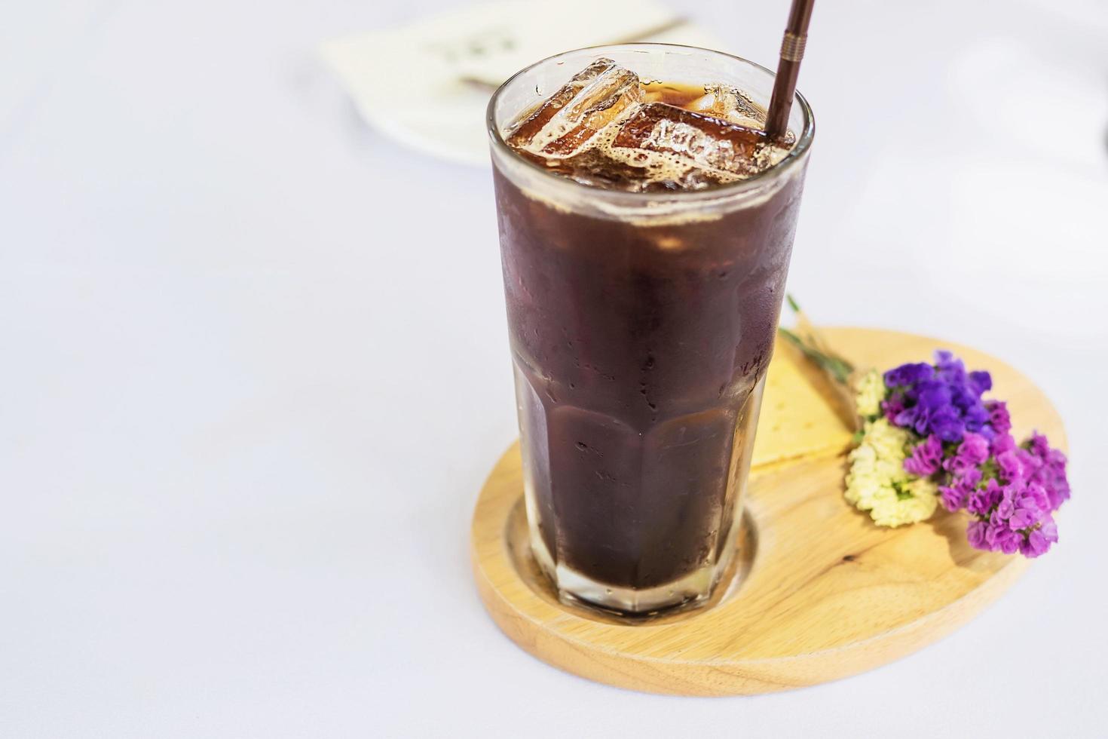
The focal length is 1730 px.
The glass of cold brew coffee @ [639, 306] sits 0.443m from the camera.
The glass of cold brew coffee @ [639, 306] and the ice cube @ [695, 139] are 0.048m apart.
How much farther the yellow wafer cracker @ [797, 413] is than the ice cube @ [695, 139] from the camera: 0.118m.
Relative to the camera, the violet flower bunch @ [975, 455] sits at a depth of 0.518m.
